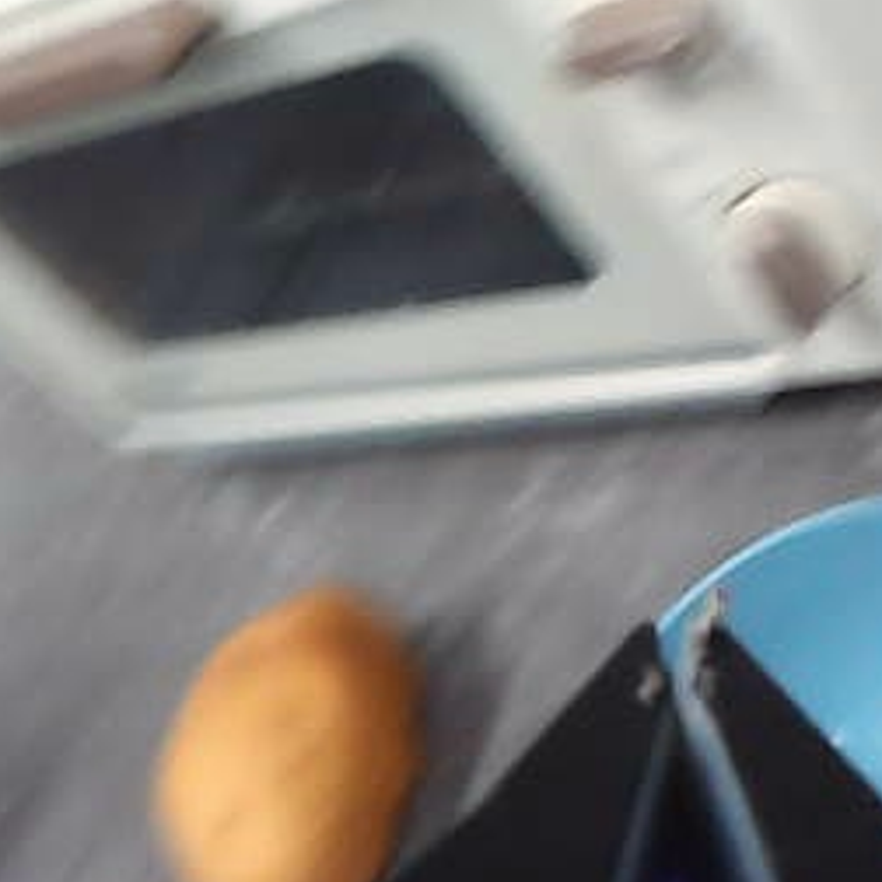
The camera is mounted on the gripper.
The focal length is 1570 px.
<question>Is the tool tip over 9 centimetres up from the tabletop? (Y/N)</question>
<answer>Y</answer>
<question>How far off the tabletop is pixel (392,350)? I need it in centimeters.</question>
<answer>Around 5.3 centimetres</answer>
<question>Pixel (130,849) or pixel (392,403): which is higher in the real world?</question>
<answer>Pixel (392,403)</answer>
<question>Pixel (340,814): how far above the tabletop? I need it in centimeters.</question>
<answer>Around 2.7 centimetres</answer>
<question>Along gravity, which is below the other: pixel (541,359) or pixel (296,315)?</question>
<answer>Pixel (541,359)</answer>
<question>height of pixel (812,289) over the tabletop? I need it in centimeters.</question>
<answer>Around 7.1 centimetres</answer>
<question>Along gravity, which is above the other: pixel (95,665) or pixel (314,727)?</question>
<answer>Pixel (314,727)</answer>
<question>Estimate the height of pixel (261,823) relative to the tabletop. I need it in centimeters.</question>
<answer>Around 4.0 centimetres</answer>
